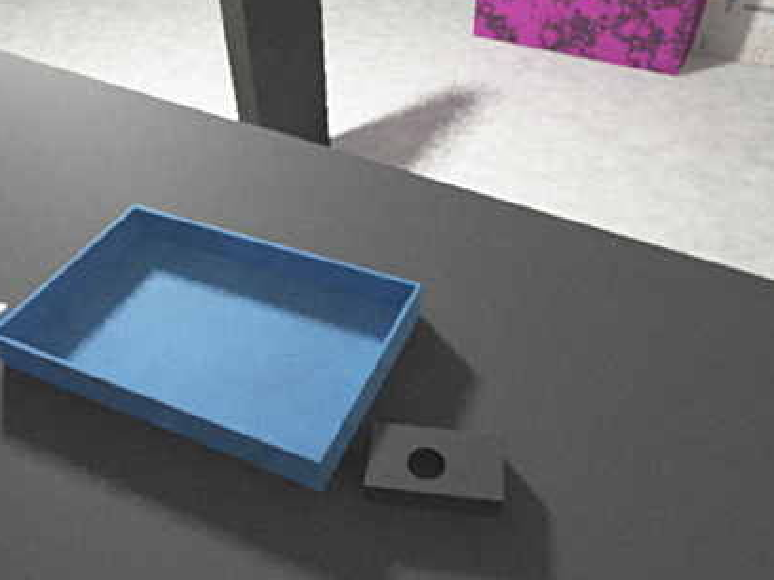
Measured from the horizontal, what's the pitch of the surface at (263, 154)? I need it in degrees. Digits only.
0
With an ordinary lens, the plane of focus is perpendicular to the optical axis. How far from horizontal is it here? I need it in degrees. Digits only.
47
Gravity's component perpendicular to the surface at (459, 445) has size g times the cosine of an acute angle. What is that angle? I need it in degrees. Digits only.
0
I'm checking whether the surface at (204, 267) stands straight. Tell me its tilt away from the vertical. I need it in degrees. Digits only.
90
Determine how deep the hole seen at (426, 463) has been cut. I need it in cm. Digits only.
1.2
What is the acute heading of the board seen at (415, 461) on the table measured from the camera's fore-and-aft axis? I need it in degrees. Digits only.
84
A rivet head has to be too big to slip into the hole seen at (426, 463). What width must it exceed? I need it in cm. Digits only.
2.1
